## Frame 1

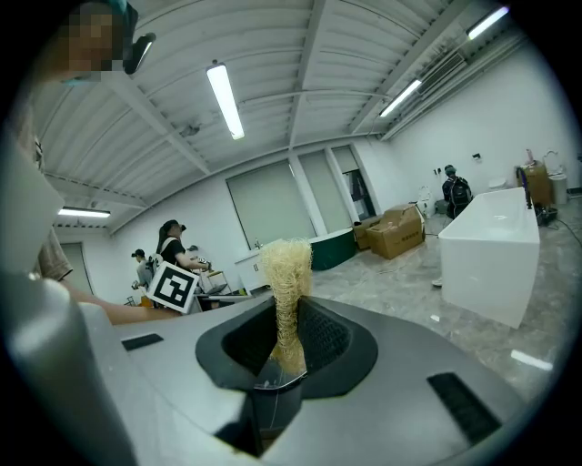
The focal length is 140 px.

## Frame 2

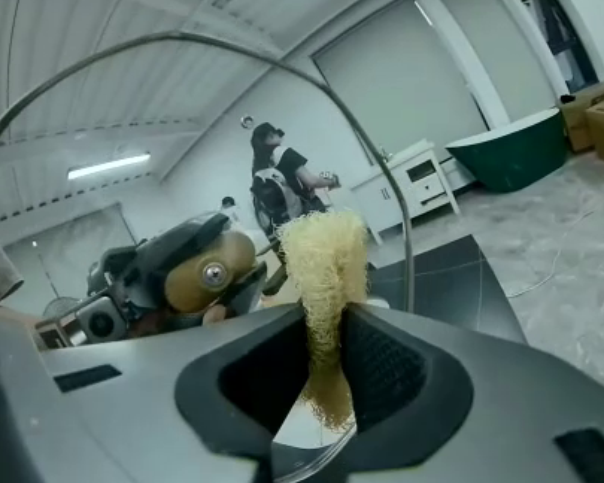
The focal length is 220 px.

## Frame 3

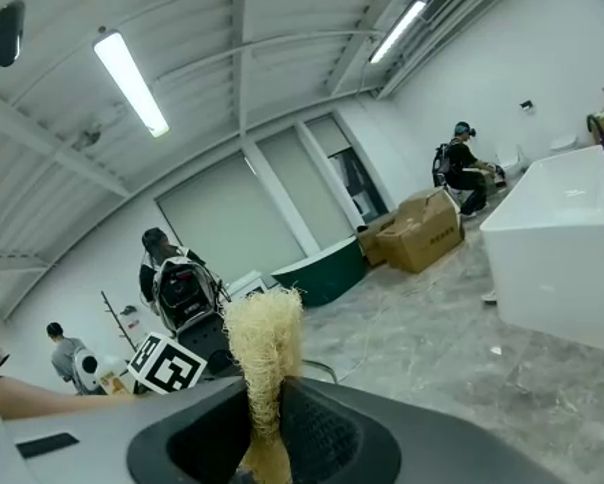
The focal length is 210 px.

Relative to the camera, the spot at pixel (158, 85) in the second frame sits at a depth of 6.9 ft.
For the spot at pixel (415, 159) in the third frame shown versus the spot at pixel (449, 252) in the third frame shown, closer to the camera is the spot at pixel (449, 252) in the third frame shown.
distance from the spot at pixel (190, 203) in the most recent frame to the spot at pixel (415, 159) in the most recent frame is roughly 13.7 ft
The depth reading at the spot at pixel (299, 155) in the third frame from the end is 10.4 ft.
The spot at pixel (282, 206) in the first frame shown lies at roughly 10.4 ft from the camera.
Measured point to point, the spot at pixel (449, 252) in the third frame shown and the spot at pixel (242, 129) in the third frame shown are 10.5 ft apart.
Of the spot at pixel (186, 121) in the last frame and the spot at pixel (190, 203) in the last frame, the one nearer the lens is the spot at pixel (186, 121) in the last frame.
